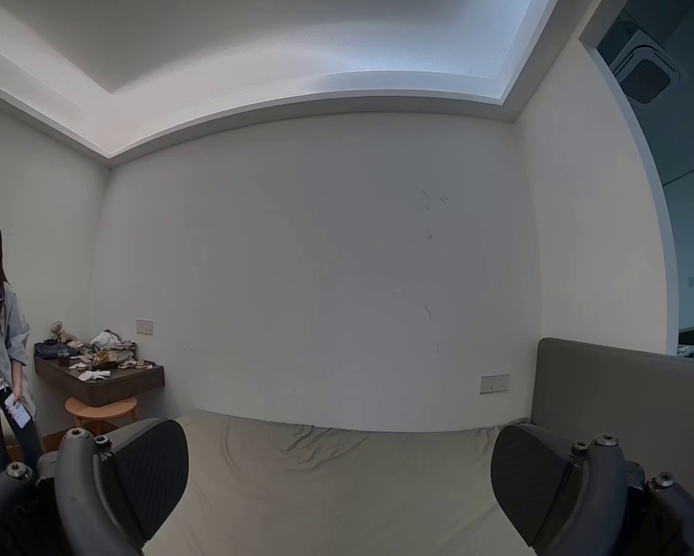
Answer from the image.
Relative to the camera, the spot at pixel column 422, row 116 sits at a depth of 1.46 metres.
A straight line from the spot at pixel column 359, row 487 to the spot at pixel column 372, row 390 would be 0.55 metres long.
The estimated distance from the spot at pixel column 505, row 193 to the spot at pixel column 249, row 451 is 1.90 metres.
